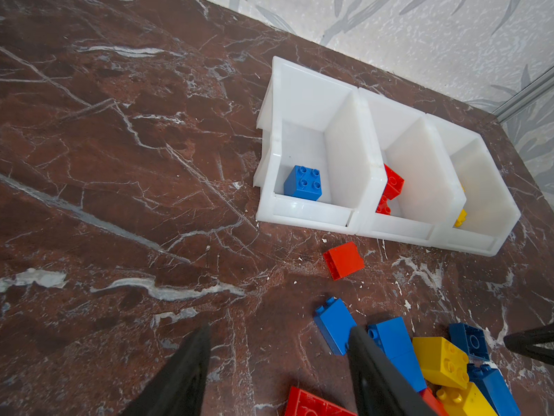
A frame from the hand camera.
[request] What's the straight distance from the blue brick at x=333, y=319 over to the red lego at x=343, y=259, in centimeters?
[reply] Approx. 6.3 centimeters.
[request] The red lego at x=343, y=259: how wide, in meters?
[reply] Approx. 0.040 meters.
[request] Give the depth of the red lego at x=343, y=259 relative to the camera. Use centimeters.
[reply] Approx. 26.8 centimeters.
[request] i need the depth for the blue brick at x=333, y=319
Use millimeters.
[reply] Approx. 234 millimeters.
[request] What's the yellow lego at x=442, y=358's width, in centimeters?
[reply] Approx. 4.8 centimeters.
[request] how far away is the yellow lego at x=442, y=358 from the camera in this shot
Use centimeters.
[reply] Approx. 23.0 centimeters.
